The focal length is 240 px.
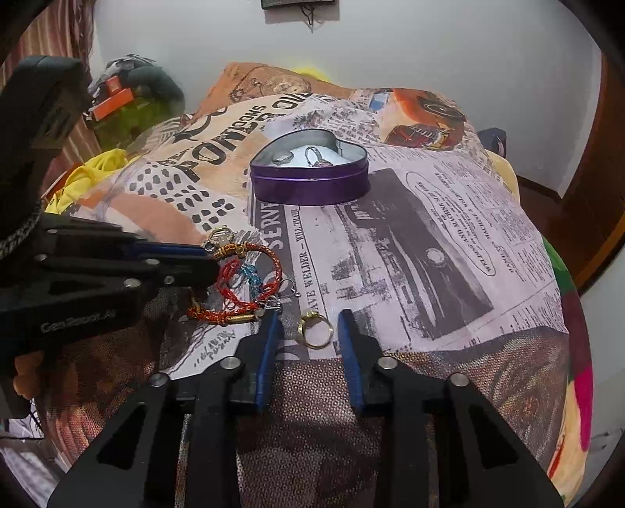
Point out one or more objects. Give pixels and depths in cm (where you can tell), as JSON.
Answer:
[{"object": "tin", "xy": [308, 178], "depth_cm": 17.7}, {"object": "gold ring", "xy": [315, 331]}]

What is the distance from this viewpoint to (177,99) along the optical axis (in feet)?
4.20

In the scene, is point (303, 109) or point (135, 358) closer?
point (135, 358)

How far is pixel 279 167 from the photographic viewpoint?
0.18m

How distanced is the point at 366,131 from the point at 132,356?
344mm

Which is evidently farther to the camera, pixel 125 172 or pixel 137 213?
pixel 125 172

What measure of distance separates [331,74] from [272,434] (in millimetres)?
1497

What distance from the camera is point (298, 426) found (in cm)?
8.3

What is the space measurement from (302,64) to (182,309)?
1457mm

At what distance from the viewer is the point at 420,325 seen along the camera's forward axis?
0.11 metres

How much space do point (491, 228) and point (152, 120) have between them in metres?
1.83

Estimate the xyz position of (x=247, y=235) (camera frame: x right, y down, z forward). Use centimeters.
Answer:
(-4.1, -1.7, 17.2)

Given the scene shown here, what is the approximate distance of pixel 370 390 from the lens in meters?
0.07

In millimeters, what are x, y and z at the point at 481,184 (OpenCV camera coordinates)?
(194, -81, 203)

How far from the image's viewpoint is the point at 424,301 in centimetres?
11.9

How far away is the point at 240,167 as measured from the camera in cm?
24.4

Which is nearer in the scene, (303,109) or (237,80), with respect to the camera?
(303,109)

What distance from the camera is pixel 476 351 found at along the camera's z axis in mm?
94
